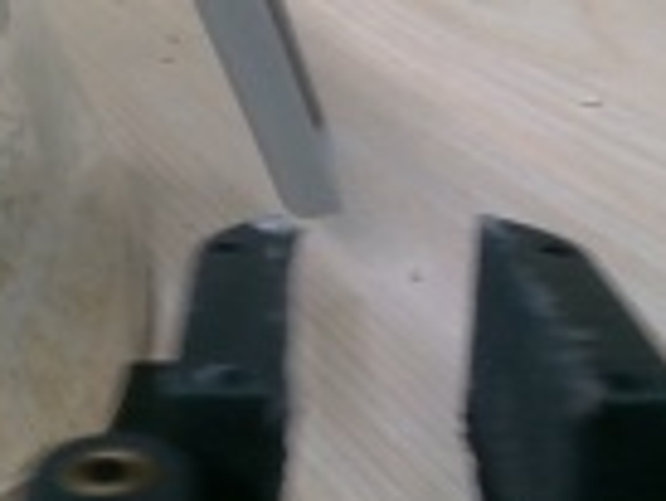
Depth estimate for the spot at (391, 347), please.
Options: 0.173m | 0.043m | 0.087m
0.173m

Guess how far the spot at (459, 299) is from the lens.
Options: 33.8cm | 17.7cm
17.7cm

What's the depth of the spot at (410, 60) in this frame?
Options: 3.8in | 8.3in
8.3in

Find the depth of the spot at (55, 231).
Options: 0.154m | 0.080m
0.154m

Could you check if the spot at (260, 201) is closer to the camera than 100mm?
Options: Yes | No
No

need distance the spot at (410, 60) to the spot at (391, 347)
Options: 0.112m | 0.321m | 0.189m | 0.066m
0.066m

